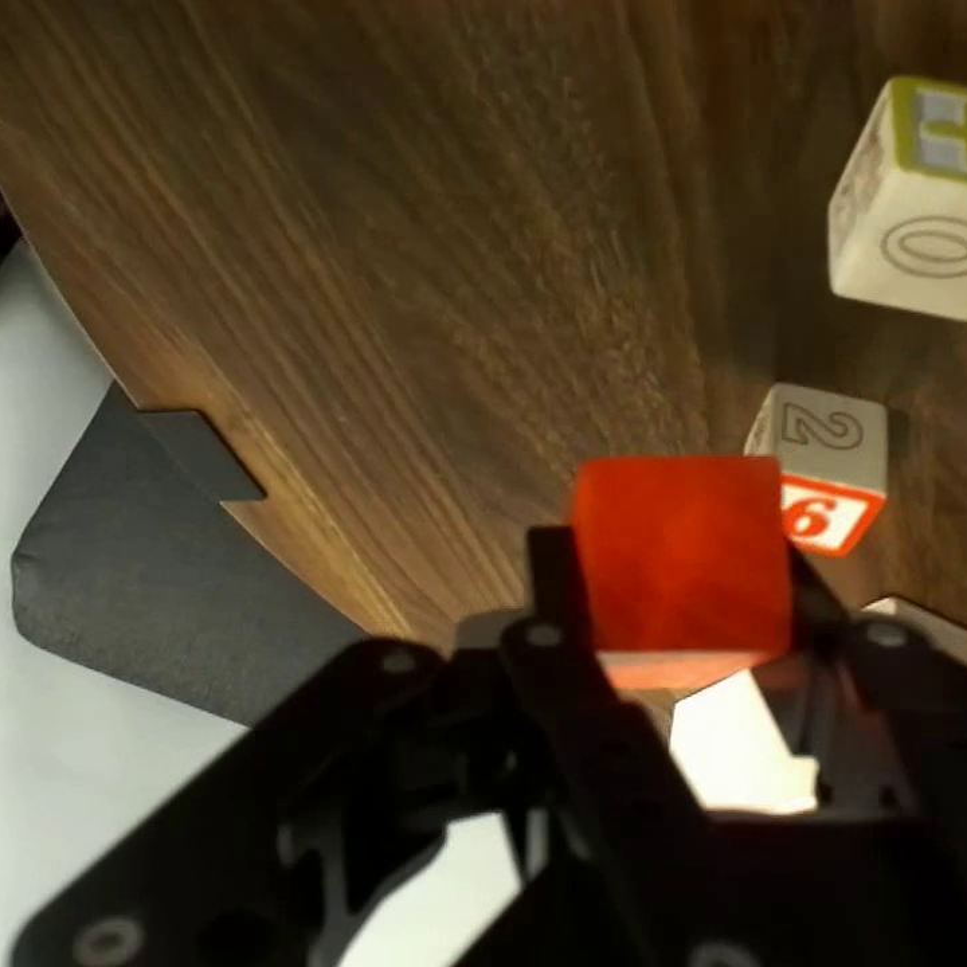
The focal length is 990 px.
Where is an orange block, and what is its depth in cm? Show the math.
Location: (680, 559)
Endpoints: (671, 457), (694, 690)
Span in pixels = sqrt((694 - 671)^2 + (690 - 457)^2) = 234 px
Actual span ≈ 3.9 cm
Distance = focal length * actual span / span in pixels = 990 * 3.9 / 234 = 16.5 cm
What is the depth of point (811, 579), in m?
0.147
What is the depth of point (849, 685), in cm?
11.8
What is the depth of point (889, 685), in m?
0.115
